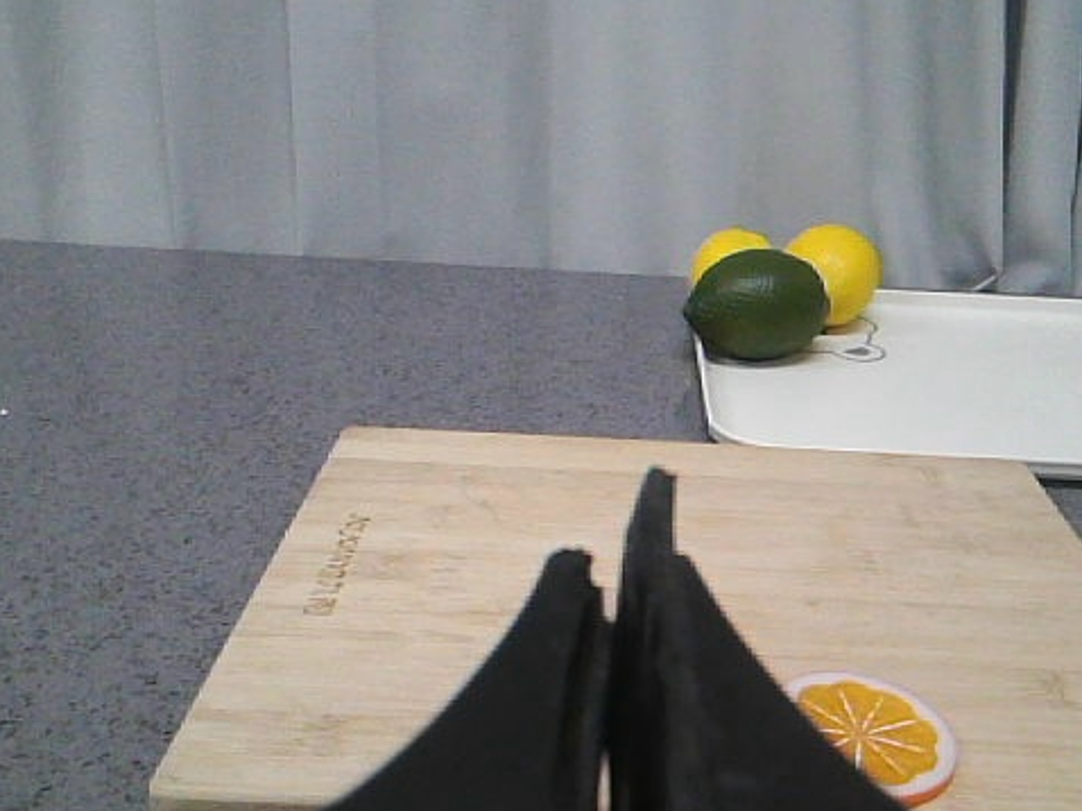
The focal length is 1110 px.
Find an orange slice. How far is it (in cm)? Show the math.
Location: (888, 735)
Opposite edges: (811, 674), (949, 780)
Size in the image = sqrt((949 - 811)**2 + (780 - 674)**2) = 174 px
True size ~ 5.6 cm
Distance = focal length * true size / size in the image = 1110 * 5.6 / 174 = 35.7 cm
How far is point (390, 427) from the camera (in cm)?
58.0
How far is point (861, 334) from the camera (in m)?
0.749
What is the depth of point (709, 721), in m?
0.083
